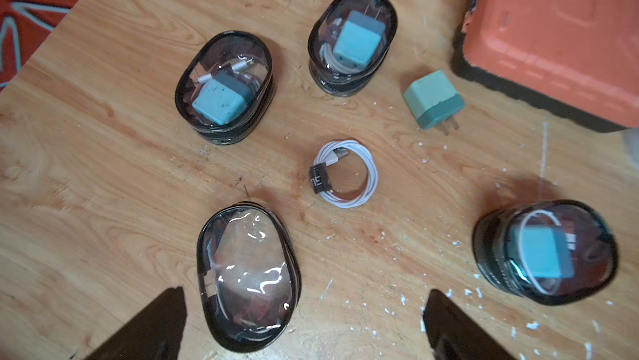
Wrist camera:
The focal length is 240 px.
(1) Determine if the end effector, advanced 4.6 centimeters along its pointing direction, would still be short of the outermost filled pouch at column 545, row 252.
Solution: Yes.
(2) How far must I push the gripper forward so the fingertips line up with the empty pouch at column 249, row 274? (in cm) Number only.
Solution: 9
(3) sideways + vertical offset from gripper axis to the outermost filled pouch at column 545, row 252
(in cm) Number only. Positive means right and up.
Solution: [20, -7]
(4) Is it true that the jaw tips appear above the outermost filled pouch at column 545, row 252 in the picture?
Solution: No.
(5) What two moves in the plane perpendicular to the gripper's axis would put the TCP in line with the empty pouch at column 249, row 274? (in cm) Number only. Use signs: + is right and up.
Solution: [-5, -10]
